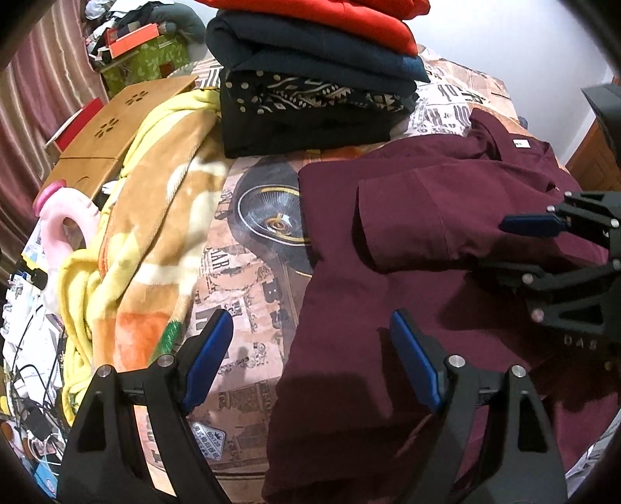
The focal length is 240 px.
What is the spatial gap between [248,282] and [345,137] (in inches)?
8.57

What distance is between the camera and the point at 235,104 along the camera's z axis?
0.751ft

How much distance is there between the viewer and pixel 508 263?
113 millimetres

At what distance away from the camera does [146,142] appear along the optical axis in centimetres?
23.3

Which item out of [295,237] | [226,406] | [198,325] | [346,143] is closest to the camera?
[226,406]

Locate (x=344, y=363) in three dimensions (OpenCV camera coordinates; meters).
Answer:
(0.020, 0.068, 0.134)

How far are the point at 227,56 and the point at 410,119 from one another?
0.276 meters

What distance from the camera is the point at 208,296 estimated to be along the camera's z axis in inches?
8.15

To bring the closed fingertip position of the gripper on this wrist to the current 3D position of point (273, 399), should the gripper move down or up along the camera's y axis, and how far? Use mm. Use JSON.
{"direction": "down", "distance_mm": 72}

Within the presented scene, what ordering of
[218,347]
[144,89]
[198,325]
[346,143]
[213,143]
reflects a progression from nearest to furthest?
[218,347]
[198,325]
[213,143]
[346,143]
[144,89]

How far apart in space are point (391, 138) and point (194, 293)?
317 mm

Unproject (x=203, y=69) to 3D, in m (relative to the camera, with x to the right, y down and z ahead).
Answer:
(-0.414, -0.696, 0.645)

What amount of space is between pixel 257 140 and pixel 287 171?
63 millimetres

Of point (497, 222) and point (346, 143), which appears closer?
point (497, 222)

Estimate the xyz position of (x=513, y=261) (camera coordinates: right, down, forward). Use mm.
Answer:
(139, 7, 120)

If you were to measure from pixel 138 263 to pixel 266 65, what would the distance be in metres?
0.231

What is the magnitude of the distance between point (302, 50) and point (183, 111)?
194 millimetres

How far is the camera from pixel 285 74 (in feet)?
0.635

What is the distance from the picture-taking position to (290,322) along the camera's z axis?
19.0cm

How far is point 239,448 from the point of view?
0.123 metres

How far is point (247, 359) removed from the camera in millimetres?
170

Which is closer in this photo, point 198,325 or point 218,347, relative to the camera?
point 218,347

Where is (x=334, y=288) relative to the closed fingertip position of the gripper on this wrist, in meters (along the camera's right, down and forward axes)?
(0.017, -0.007, 0.043)

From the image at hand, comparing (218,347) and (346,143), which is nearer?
(218,347)

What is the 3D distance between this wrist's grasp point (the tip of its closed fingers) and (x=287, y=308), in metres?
0.071

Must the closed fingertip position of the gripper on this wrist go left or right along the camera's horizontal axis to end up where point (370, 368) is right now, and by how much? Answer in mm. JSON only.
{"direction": "right", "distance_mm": 36}

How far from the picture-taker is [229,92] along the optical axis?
0.686 ft
